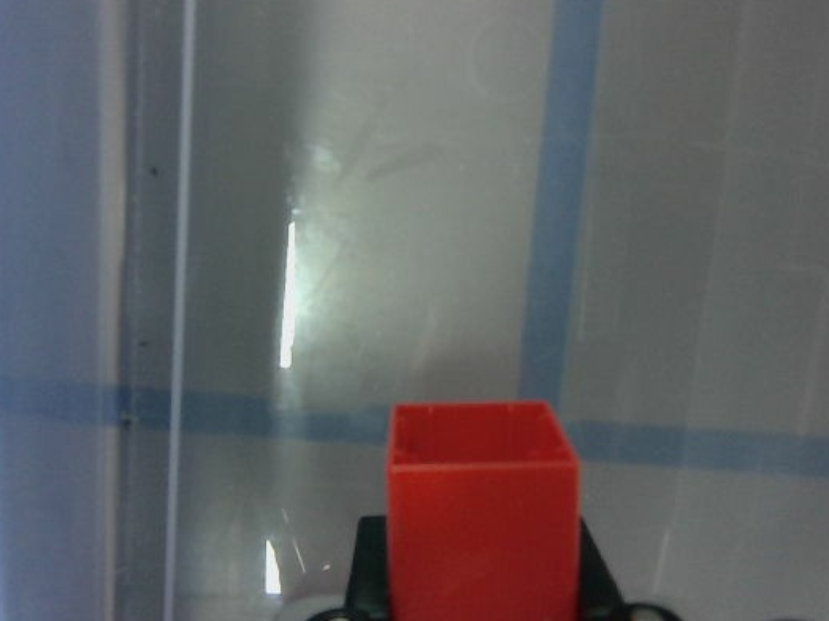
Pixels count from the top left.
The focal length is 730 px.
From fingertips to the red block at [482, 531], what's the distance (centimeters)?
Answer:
4
